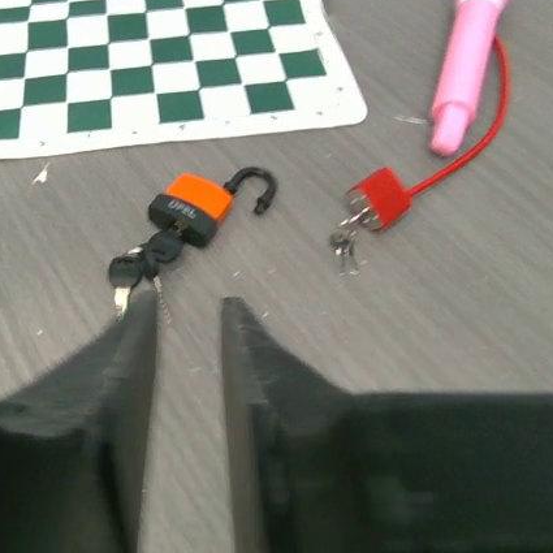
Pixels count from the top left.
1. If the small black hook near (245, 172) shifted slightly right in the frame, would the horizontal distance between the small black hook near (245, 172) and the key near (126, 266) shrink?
no
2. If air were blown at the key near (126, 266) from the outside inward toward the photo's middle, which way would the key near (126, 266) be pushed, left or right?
right
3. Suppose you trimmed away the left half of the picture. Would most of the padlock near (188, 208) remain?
no
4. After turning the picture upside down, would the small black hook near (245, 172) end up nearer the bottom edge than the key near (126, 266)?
yes
